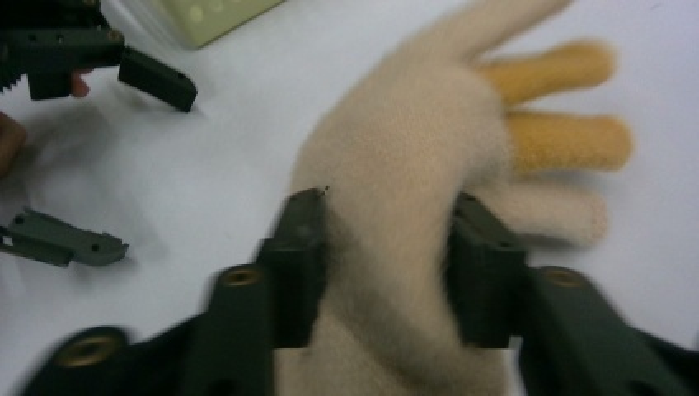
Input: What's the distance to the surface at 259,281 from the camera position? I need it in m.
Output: It's 0.067 meters away.
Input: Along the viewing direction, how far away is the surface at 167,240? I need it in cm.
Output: It's about 17.2 centimeters away.
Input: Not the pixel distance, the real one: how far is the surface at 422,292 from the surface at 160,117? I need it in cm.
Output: Roughly 20.0 centimeters in a straight line.
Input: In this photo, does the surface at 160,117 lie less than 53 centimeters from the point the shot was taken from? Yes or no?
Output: Yes.
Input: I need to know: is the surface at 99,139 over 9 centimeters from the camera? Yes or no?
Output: Yes.
